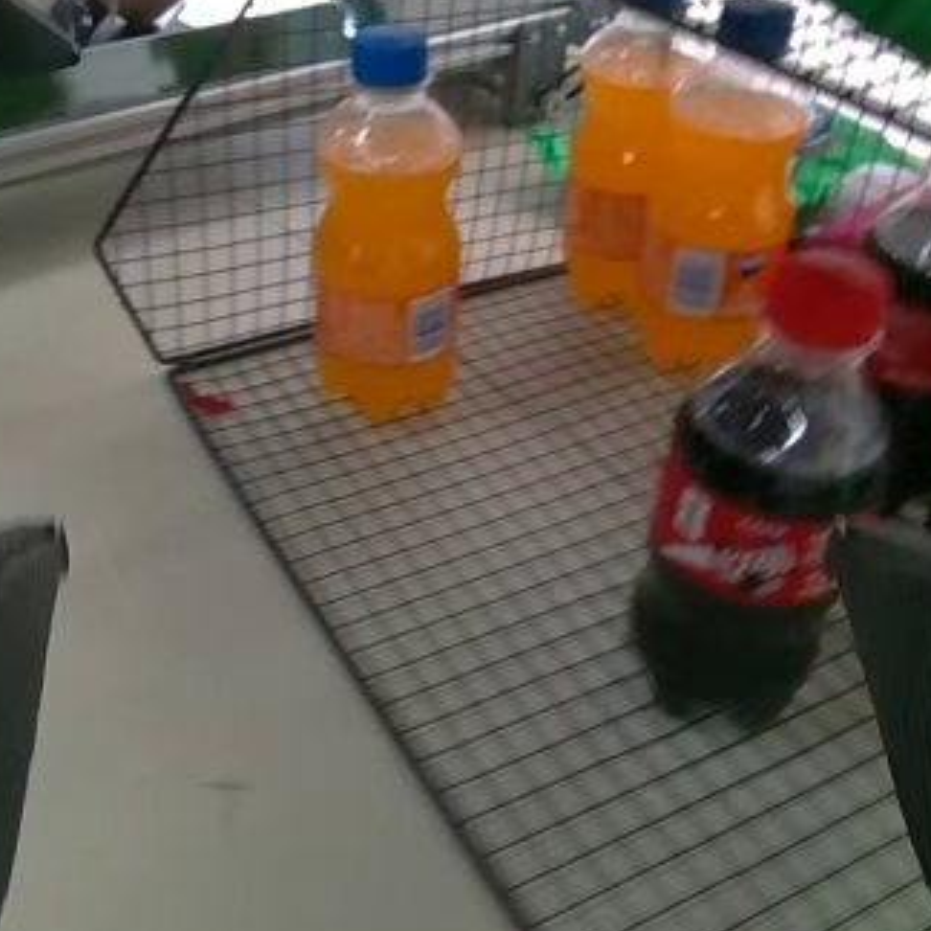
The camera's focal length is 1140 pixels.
<question>Suppose a camera move to centre the cola bottle at 777,455 is too small. Which side of centre will the cola bottle at 777,455 still be on, right or left?</question>
<answer>right</answer>
<question>Which side edge of the image, left or right, would the cola bottle at 777,455 reach first if pushed sideways along the shortest route out?</question>
<answer>right</answer>
<question>Rotating the picture 90 degrees counterclockwise, which would sit farther left, the cola bottle at 777,455 or the orange bottle at 386,245?</question>
<answer>the orange bottle</answer>
